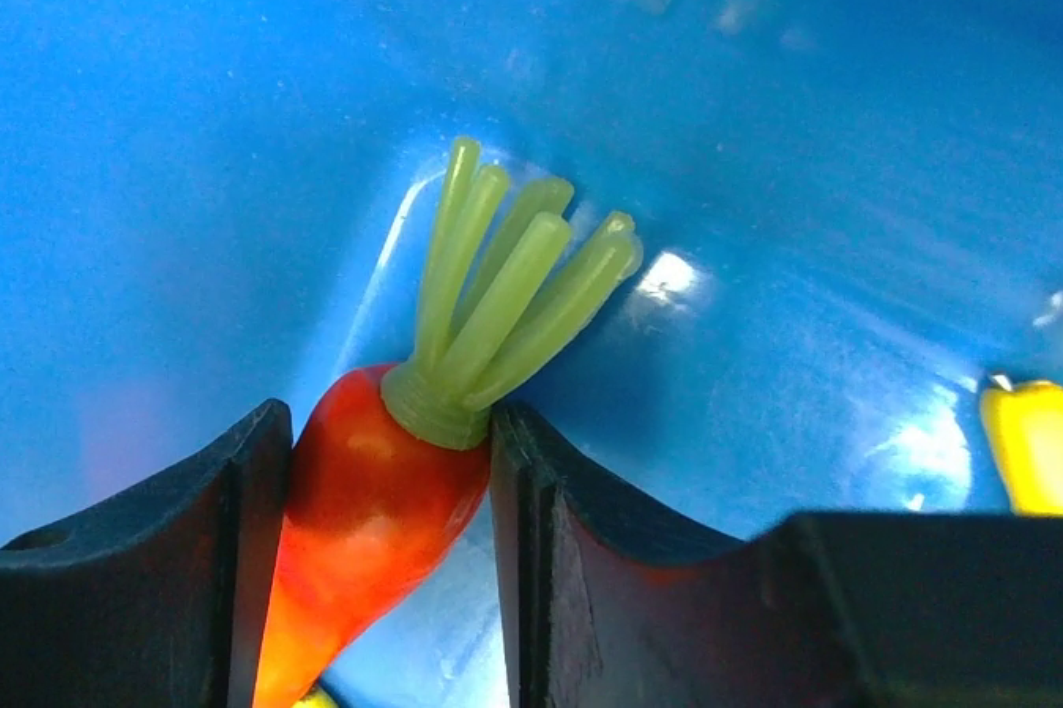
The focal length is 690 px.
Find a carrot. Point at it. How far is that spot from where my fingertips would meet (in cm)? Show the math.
Where the fingertips would meet: pixel (391, 415), depth ~ 14.9 cm
Carrot: pixel (388, 472), depth ~ 13.1 cm
Ahead = object depth - fingertip depth = 13.1 - 14.9 = -1.8 cm
Right of the fingertips ~ 0.0 cm
Down from the fingertips ~ 0.9 cm
Distance = sqrt(ahead**2 + right**2 + down**2) = sqrt((-1.8)**2 + 0.0**2 + 0.9**2) = 2.0 cm
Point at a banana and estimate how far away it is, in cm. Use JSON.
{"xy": [1040, 435], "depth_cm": 10.4}
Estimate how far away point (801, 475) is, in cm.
13.2
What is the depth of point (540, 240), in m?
0.126
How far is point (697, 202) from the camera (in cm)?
12.7
